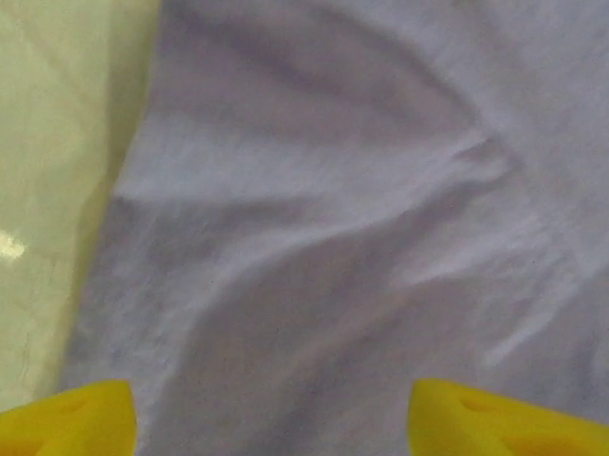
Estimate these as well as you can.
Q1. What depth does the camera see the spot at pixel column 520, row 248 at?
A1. 14.2 cm

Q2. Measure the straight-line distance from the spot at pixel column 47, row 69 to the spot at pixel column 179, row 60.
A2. 2.7 cm

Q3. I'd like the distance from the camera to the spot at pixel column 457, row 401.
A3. 8.1 cm

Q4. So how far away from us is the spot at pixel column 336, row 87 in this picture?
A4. 11.4 cm

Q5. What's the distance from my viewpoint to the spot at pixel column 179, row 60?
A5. 10.3 cm

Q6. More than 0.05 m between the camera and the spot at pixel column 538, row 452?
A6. yes

